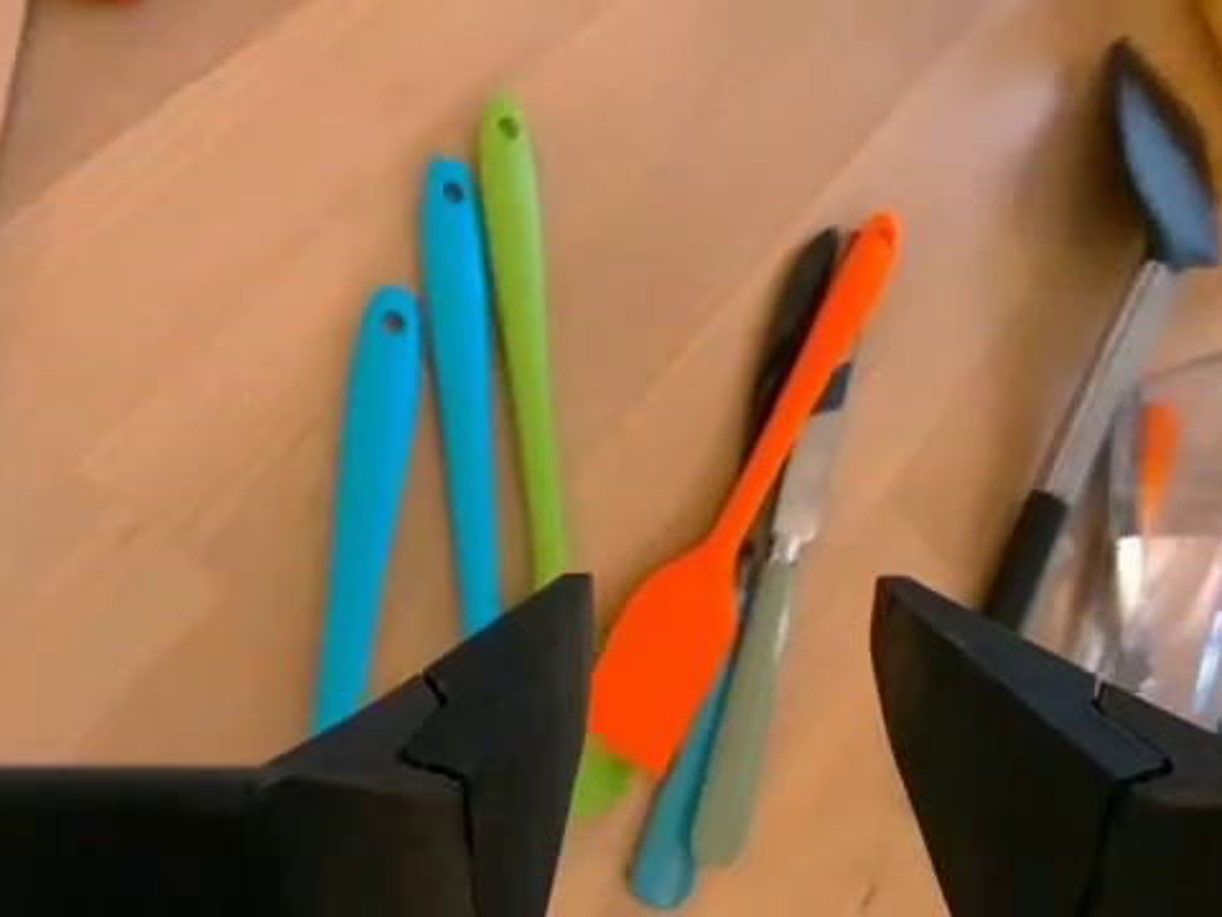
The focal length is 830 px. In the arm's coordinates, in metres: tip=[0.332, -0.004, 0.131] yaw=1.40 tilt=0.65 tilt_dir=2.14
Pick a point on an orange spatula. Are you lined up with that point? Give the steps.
Orange spatula: at (762, 485)
Spot straight below the gripper: (454, 568)
Error right in the image ≈ 0.098 m
Error up in the image ≈ 0.024 m
Image right, in the arm's axes = (cos(yaw), sin(yaw)) = (cos(1.40), sin(1.40)) = (0.170, 0.985)
Image up, in the arm's axes = (-sin(yaw), cos(yaw)) = (-0.985, 0.170)
Move = error right × image right + error up × image up = 0.098 × (0.170, 0.985) + 0.024 × (-0.985, 0.170) = (-0.007, 0.101) m
Goal = tip + move = (0.332, -0.004) + (-0.007, 0.101) = (0.325, 0.097) m
Distance to move = √((-0.007)² + 0.101²) = 0.101 m
Lined up (within 0.02 m)? 0.101 ≥ 0.02, so no
